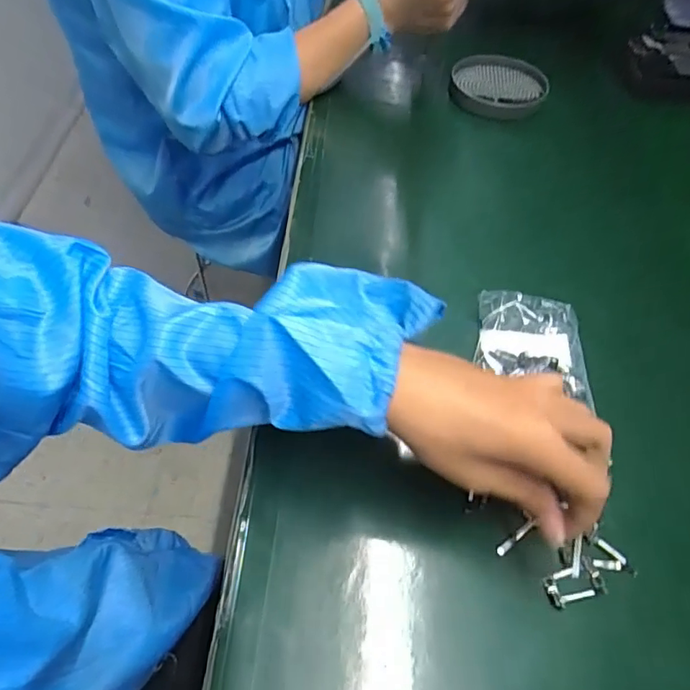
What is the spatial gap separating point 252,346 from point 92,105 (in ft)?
2.382

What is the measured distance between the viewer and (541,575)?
32.4cm

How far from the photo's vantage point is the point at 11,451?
0.331 metres

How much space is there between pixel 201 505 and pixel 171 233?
55.2 centimetres

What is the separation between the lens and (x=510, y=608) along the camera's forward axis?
0.315 m

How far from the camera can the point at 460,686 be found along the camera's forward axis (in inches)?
11.47

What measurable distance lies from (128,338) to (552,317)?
1.046 feet

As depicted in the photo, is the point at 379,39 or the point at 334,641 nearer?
the point at 334,641

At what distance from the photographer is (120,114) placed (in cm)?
79.0

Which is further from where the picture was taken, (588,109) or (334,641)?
(588,109)

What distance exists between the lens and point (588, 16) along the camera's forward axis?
89.6 cm

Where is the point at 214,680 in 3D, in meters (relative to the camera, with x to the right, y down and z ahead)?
(-0.070, 0.180, 0.286)

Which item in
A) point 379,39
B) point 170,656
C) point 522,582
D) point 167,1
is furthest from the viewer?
point 379,39

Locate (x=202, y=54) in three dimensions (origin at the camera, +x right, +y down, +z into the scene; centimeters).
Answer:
(-15.1, -30.7, 56.3)

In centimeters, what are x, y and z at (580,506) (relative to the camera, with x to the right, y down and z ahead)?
(12.1, 8.3, 27.4)

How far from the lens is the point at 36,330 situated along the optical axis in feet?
0.980

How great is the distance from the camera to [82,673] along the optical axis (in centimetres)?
32.2

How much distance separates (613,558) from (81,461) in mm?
1052

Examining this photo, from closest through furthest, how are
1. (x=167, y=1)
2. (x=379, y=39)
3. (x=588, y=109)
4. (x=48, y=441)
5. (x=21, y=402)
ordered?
(x=21, y=402)
(x=167, y=1)
(x=379, y=39)
(x=588, y=109)
(x=48, y=441)

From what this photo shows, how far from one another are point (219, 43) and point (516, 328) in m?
0.428

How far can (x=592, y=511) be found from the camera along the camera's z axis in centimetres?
27.4

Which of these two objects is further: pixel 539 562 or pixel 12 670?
pixel 539 562

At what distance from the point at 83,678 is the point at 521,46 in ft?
3.448
